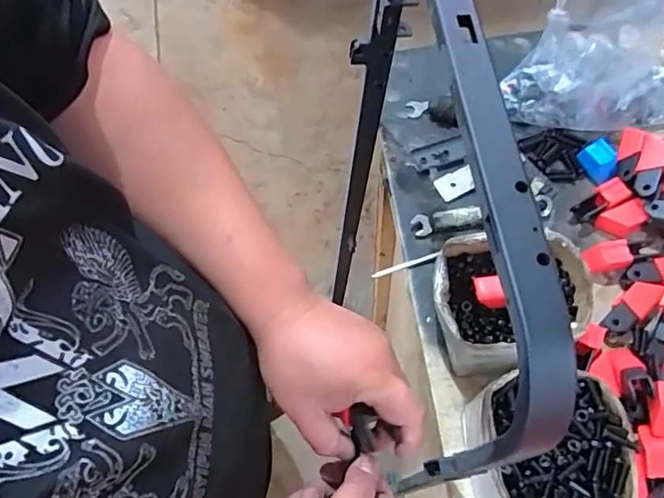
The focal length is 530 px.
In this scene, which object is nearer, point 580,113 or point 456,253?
point 456,253

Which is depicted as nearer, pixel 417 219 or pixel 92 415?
pixel 92 415

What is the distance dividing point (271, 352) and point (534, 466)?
316 mm

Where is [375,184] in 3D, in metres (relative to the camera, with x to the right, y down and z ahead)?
(0.139, -0.190, 1.756)

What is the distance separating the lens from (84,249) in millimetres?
285

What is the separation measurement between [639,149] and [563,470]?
432mm

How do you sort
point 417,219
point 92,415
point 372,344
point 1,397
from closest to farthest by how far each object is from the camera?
1. point 1,397
2. point 92,415
3. point 372,344
4. point 417,219

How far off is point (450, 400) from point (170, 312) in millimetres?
396

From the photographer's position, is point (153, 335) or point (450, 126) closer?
point (153, 335)

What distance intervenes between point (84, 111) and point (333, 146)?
140.4cm

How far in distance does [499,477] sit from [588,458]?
0.312 feet

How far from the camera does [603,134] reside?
0.75 m

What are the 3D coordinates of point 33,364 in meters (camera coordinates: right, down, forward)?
(-0.134, 0.053, 0.235)

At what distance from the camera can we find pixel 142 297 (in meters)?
0.30

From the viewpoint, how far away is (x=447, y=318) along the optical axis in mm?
567

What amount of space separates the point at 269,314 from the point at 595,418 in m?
0.37

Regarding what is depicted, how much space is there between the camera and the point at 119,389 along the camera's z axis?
0.26 m

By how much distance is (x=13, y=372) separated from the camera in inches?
8.98

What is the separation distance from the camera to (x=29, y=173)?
0.763 feet

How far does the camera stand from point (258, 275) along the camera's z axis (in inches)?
14.22

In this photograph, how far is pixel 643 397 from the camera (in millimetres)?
569

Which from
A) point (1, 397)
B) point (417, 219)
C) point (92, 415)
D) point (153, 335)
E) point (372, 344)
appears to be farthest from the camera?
point (417, 219)

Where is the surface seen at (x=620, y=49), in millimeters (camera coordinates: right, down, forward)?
(418, -280, 820)
